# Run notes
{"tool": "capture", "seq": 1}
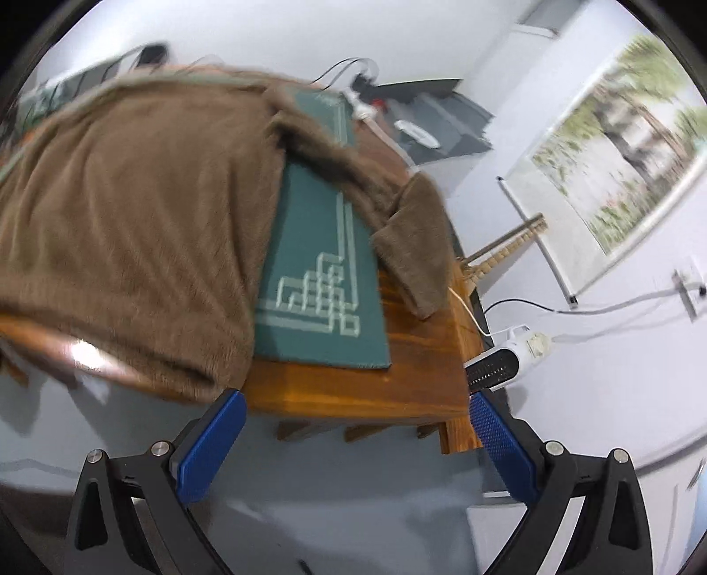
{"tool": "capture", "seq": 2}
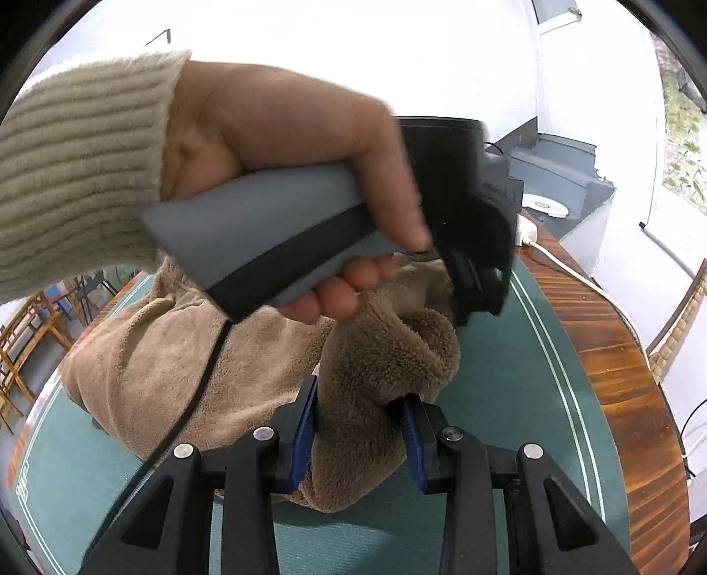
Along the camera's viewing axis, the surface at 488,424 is 18.3cm out.
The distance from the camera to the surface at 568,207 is 100.3cm.
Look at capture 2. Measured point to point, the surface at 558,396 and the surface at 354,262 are 22.3cm apart.
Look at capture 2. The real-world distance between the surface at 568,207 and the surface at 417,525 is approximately 151.9cm.
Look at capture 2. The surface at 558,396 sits 18.6cm from the camera.
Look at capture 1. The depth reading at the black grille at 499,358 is 51.8cm.
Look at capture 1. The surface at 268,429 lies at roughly 79.6cm from the camera.
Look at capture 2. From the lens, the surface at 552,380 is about 20.0cm away.
